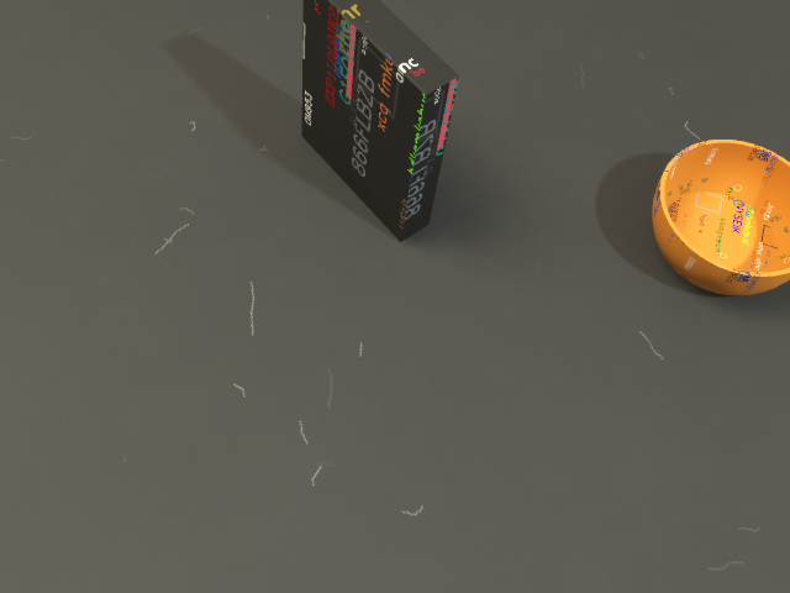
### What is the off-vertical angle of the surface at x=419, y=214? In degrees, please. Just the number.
0

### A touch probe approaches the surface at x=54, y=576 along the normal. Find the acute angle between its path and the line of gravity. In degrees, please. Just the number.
0

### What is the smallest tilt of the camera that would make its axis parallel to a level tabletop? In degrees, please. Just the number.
59

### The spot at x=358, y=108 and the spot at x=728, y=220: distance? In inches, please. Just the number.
6.8

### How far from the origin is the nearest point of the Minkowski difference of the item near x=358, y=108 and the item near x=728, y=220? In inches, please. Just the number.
3.6

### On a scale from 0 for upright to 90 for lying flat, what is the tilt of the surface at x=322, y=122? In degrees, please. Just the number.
0

